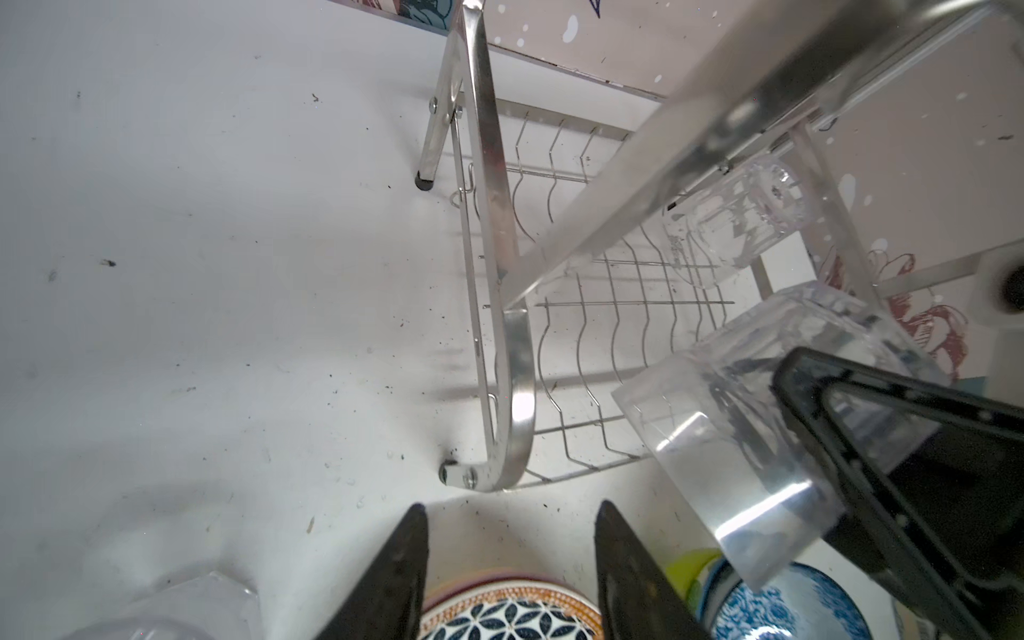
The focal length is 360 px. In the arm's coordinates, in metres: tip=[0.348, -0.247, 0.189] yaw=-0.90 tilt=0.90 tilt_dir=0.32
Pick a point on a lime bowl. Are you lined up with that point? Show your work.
Lime bowl: pixel (687, 571)
Where the gripper would land if lowered vertically: (402, 483)
Gap right in the picture ≈ 0.195 m
Gap up in the picture ≈ -0.057 m
Picture right, in the arm's axes = (cos(yaw), sin(yaw)) = (cos(-0.90), sin(-0.90)) = (0.622, -0.783)
Picture up, in the arm's axes = (-sin(yaw), cos(yaw)) = (0.783, 0.622)
Move = gap right · picture right + gap up · picture up = 0.195 · (0.622, -0.783) + (-0.057) · (0.783, 0.622) = (0.077, -0.188) m
Target = tip + move = (0.348, -0.247) + (0.077, -0.188) = (0.425, -0.435) m
Length of the move = √(0.077² + (-0.188)²) = 0.203 m
Lined up (within 0.02 m)? 0.203 ≥ 0.02, so no
